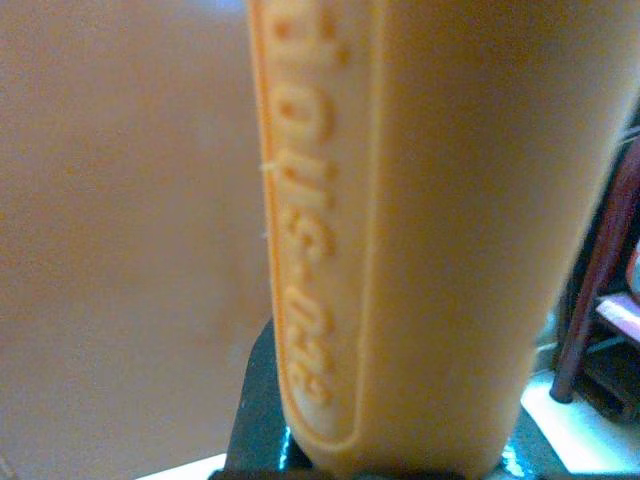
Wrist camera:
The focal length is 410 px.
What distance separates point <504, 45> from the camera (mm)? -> Depth: 42 millimetres.
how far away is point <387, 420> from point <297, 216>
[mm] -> Roughly 34 millimetres.
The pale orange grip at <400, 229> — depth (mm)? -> That's 51 millimetres.
